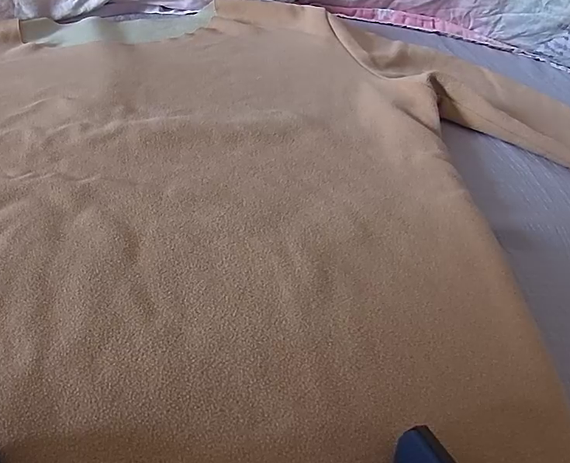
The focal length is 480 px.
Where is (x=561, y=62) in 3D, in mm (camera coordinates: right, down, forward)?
(330, -206, 465)

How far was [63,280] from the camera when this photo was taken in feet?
0.467

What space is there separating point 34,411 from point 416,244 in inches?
5.58

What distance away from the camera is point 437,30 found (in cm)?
45.3

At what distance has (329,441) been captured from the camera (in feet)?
0.374

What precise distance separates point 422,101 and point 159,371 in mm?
209

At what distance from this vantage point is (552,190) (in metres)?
0.243

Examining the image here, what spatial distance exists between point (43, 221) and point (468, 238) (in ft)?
0.544

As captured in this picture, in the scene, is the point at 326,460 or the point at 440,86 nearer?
the point at 326,460

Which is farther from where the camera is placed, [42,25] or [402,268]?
[42,25]

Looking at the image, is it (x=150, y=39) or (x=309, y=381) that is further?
(x=150, y=39)

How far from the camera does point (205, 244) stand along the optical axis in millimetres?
163

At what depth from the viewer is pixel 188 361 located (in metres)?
0.127

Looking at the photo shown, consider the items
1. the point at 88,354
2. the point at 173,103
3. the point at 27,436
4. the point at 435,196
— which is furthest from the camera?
the point at 173,103

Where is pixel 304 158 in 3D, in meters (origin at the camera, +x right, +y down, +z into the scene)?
(0.009, -0.033, 0.211)

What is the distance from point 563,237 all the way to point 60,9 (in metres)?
0.427

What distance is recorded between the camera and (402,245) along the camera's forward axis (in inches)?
6.88

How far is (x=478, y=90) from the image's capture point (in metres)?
0.323

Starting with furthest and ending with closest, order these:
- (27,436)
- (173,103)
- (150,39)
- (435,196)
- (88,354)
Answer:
(150,39) → (173,103) → (435,196) → (88,354) → (27,436)

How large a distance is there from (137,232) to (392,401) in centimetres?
10.3

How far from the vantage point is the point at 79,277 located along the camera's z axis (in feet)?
0.472

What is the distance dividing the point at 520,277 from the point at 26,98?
0.269 m

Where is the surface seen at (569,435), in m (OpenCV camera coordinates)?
(0.094, 0.059, 0.121)
